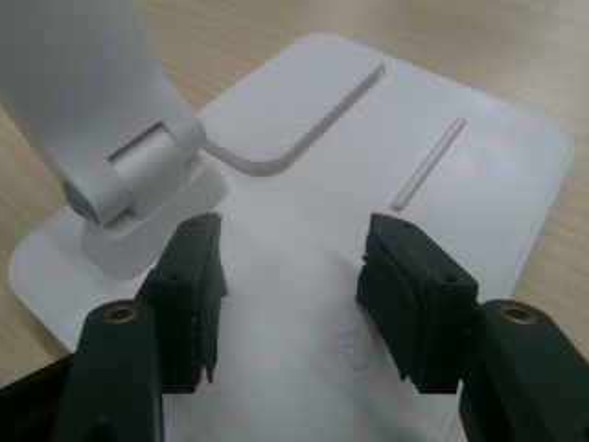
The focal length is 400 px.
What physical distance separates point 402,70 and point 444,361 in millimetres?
137

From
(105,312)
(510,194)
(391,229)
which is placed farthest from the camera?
(510,194)

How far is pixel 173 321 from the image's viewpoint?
67mm

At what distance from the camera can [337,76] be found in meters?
0.17

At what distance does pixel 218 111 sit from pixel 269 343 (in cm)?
9.0

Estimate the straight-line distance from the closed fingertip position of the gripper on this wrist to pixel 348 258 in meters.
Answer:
0.02

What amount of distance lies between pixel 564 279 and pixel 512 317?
0.08 m

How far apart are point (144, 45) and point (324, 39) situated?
0.11m

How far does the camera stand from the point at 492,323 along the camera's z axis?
0.212 feet

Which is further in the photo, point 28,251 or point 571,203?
point 571,203

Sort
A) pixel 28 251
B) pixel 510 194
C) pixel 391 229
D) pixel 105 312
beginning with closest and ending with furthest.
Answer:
pixel 105 312, pixel 391 229, pixel 28 251, pixel 510 194

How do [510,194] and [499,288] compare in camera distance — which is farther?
[510,194]

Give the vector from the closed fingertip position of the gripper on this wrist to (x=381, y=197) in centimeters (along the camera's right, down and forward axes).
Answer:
(3.0, -1.4, 2.0)

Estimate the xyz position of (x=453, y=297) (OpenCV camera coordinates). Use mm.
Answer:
(26, 13, 69)

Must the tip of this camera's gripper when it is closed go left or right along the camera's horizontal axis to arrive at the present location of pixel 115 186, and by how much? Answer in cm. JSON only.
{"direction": "left", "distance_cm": 4.2}

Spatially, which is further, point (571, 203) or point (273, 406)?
point (571, 203)

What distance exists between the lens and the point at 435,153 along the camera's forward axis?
0.15 meters

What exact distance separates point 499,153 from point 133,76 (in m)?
0.12

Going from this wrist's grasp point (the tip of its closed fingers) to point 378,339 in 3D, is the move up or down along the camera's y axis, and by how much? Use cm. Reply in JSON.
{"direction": "down", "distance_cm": 2.4}

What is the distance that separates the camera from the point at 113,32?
89 mm

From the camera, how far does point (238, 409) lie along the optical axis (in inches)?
3.60

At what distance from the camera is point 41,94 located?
8.2 centimetres

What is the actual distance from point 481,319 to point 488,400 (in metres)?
0.01

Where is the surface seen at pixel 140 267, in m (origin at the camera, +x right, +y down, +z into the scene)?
(-0.044, 0.013, 0.110)

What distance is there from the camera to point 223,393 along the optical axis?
0.09 metres

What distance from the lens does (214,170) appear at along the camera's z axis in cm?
12.2

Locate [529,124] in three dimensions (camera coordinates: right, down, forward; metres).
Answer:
(0.088, -0.037, 0.160)
